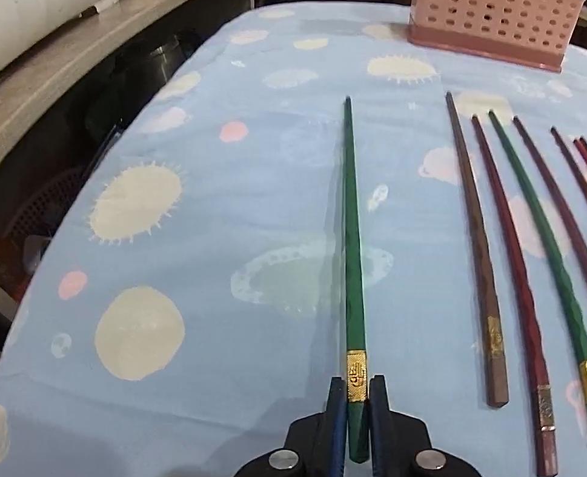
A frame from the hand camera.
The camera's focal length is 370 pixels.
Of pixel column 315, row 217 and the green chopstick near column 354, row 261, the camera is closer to the green chopstick near column 354, row 261.
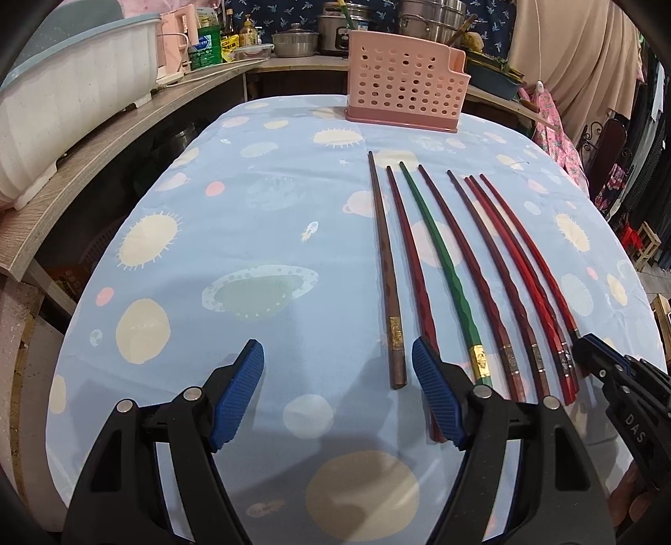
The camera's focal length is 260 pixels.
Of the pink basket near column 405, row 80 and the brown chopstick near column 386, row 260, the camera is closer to the brown chopstick.
